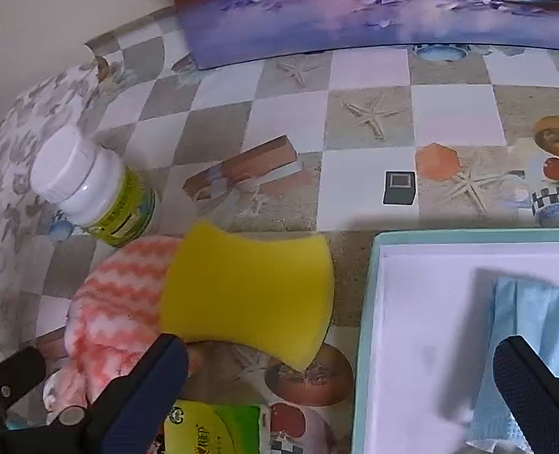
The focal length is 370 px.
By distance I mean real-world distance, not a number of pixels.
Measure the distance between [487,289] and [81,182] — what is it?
25.6 centimetres

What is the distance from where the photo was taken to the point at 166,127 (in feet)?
1.114

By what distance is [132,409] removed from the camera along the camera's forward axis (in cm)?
7.7

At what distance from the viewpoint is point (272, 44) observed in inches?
12.57

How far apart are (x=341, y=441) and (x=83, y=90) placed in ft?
1.665

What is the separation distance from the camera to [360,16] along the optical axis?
0.278 meters

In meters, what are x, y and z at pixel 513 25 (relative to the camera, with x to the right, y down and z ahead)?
(0.193, -0.176, 0.239)

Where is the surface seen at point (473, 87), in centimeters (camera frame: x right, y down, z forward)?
(14.9, -11.2, 25.0)

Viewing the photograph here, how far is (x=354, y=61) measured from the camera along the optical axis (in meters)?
0.298

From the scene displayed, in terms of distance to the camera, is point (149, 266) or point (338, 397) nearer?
point (338, 397)

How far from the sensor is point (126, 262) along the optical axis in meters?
0.251

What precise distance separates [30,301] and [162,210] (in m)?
0.184

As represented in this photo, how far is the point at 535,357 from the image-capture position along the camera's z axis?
3.04 inches

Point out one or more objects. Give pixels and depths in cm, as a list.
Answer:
- sponge (249,295): 20.1 cm
- mask (544,335): 14.9 cm
- towel (119,304): 22.6 cm
- box (544,253): 18.1 cm
- table (453,141): 23.7 cm
- bottle (94,189): 22.5 cm

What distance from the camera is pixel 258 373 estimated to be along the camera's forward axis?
0.218 m

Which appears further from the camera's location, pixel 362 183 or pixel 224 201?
pixel 224 201

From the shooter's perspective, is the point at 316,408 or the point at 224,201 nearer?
the point at 316,408

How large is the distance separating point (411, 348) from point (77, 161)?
0.228m
